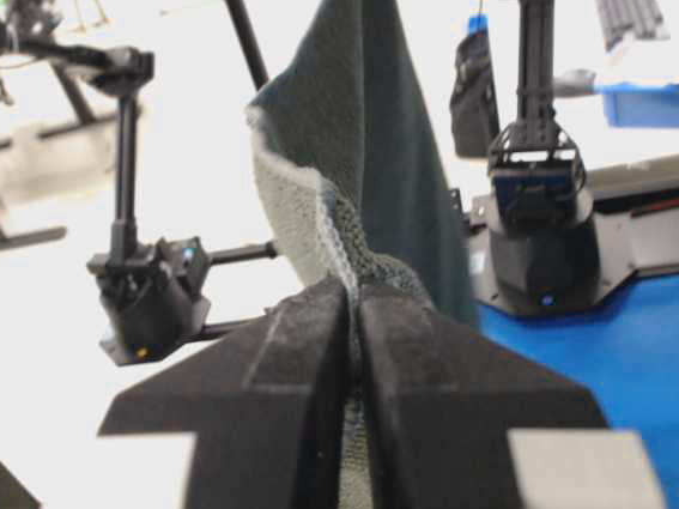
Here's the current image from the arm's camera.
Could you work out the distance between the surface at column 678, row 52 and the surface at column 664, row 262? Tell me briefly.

Roughly 429 mm in a straight line.

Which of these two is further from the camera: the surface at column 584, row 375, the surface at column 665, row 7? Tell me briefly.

The surface at column 665, row 7, by depth.

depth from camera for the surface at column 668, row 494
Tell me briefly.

About 650 mm from the camera.

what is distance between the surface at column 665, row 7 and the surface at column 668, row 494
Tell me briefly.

~1053 mm

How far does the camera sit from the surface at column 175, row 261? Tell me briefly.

Roughly 963 mm from the viewpoint.

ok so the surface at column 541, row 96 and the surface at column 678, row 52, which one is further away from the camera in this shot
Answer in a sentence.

The surface at column 678, row 52 is further.

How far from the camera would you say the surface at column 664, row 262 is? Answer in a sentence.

Its depth is about 865 mm.

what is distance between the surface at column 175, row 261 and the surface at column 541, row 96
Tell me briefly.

About 485 mm, straight-line.

